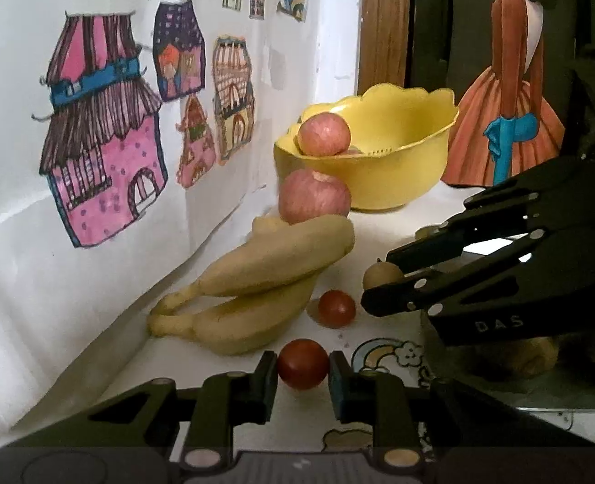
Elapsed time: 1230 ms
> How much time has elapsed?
The elapsed time is 1230 ms.
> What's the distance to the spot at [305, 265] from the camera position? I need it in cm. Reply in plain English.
Roughly 19.2 cm.
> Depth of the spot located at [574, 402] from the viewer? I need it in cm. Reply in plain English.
14.4 cm from the camera.
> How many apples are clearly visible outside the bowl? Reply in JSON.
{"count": 1}
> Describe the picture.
Black robot grippers reach over a white surface with fruit, a yellow bowl and colourful drawings of houses on the wall beside it.
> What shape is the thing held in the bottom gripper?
Round, like a ball
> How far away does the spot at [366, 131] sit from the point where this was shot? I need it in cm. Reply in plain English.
The camera is 47.1 cm from the spot at [366, 131].
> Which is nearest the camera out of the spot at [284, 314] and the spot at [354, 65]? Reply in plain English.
Closer: the spot at [284, 314]
